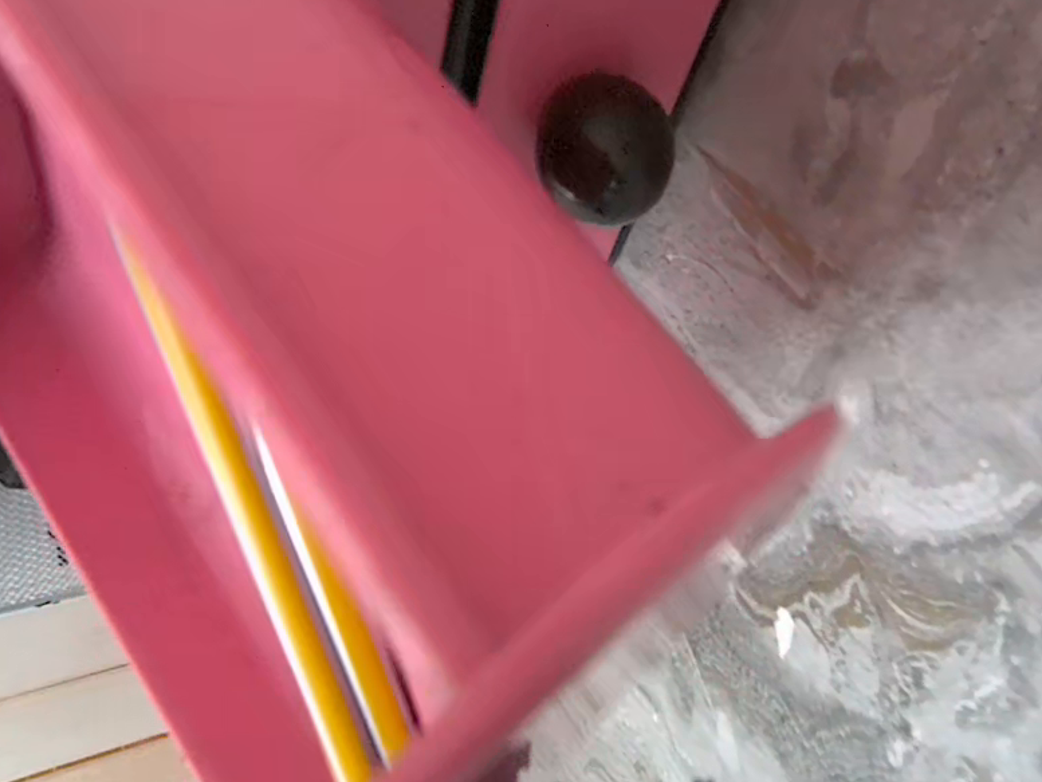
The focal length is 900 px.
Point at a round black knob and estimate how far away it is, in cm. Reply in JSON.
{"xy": [606, 132], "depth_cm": 17.2}
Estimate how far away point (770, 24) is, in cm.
19.8
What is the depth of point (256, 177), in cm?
7.1
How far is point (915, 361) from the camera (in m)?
0.174
